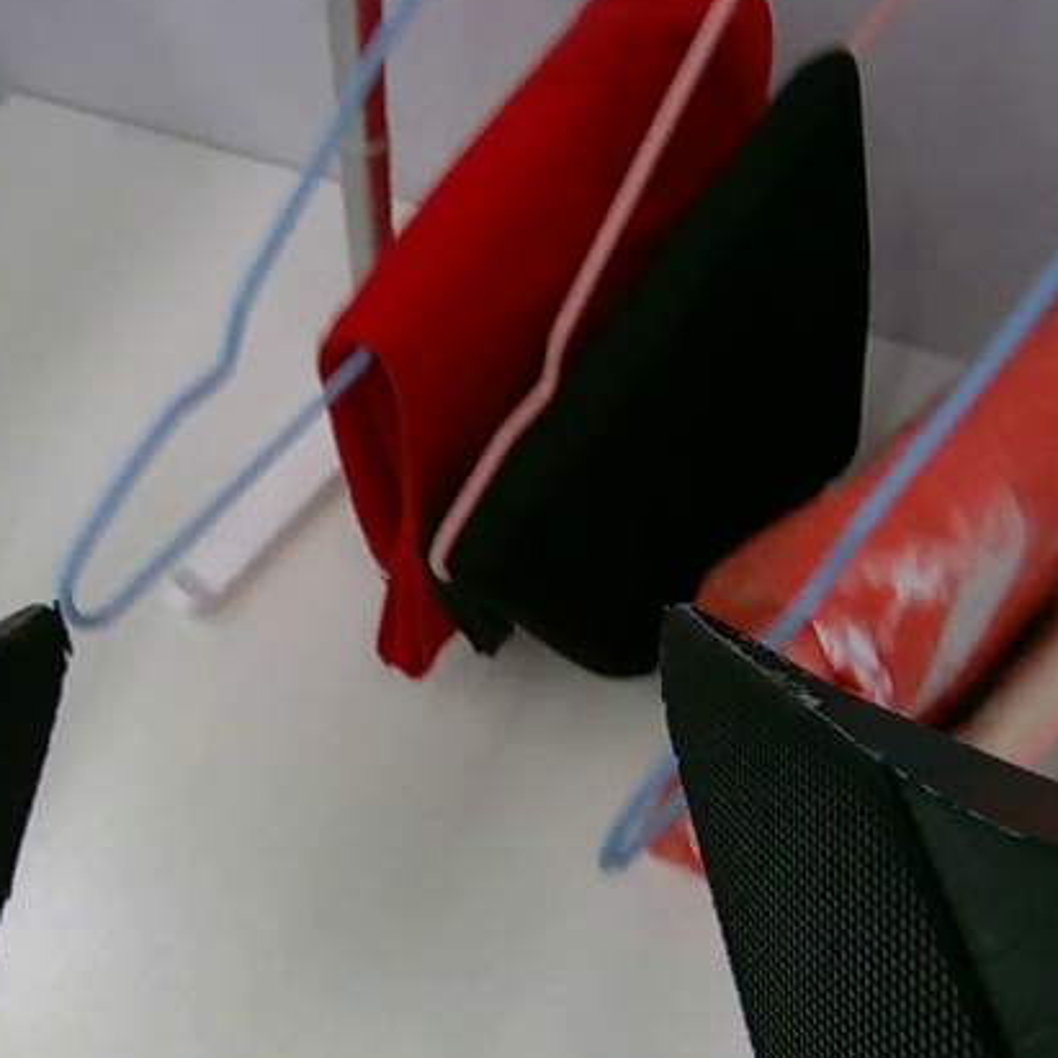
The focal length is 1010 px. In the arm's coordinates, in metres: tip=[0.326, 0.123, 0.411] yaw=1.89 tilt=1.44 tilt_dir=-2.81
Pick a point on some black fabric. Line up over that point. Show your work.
Black fabric: pixel (727, 361)
Going straight down, the gripper lands at: (466, 973)
Gap right in the picture ≈ 0.119 m
Gap up in the picture ≈ 0.188 m
Picture right, in the arm's axes = (cos(yaw), sin(yaw)) = (cos(1.89), sin(1.89)) = (-0.314, 0.949)
Picture up, in the arm's axes = (-sin(yaw), cos(yaw)) = (-0.949, -0.314)
Move = gap right × picture right + gap up × picture up = 0.119 × (-0.314, 0.949) + 0.188 × (-0.949, -0.314) = (-0.216, 0.054) m
Goal = tip + move = (0.326, 0.123) + (-0.216, 0.054) = (0.110, 0.177) m
Distance to move = √((-0.216)² + 0.054²) = 0.223 m
Lined up before the move (within 0.02 m)? 0.223 ≥ 0.02, so no
